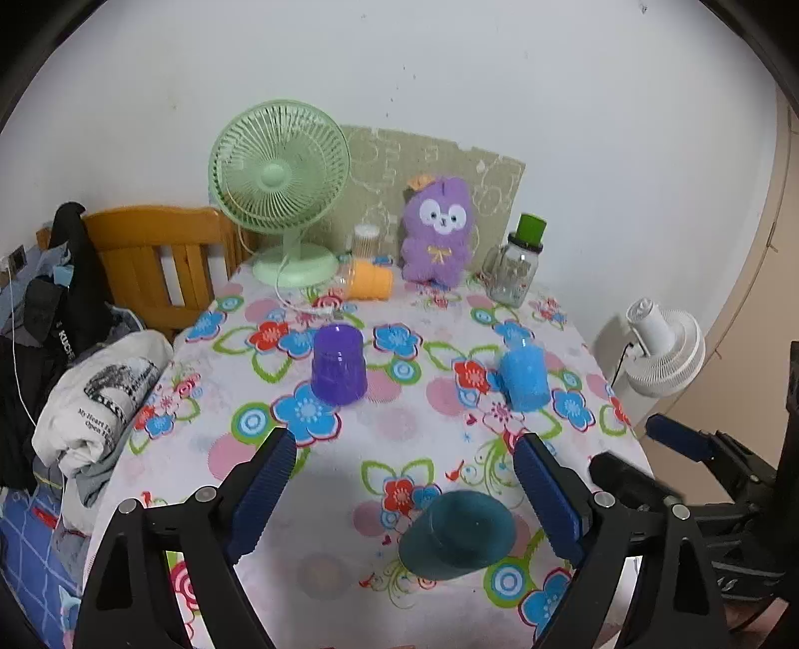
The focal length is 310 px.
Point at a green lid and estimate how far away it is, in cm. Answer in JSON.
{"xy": [531, 226], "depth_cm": 49.5}
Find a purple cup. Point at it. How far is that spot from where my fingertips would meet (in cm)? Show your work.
Where the fingertips would meet: pixel (402, 428), depth ≈ 13.1 cm
Purple cup: pixel (339, 363), depth ≈ 30.5 cm
Forward = object depth - fingertip depth = 30.5 - 13.1 = 17.4 cm
Right of the fingertips ≈ -6.3 cm
Down from the fingertips ≈ -2.0 cm
Distance = √(forward² + right² + down²) = √(17.4² + (-6.3)² + (-2.0)²) = 18.6 cm
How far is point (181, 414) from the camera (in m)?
0.29
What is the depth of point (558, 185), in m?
0.56
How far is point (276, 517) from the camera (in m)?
0.23
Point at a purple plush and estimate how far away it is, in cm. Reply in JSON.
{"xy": [437, 217], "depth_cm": 53.6}
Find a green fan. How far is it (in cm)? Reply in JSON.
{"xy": [278, 167], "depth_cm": 34.0}
